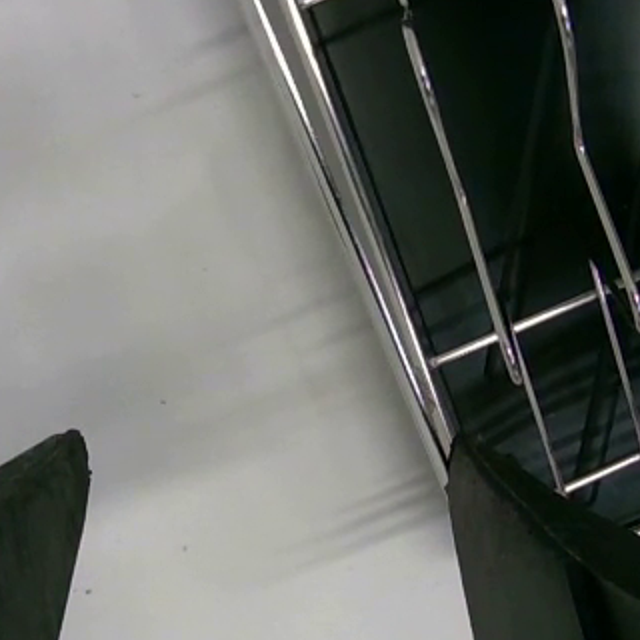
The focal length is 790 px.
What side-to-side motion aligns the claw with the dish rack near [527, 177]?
Right by 8.1 cm.
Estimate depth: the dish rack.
25.4 cm.
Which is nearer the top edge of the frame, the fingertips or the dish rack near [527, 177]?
The dish rack near [527, 177].
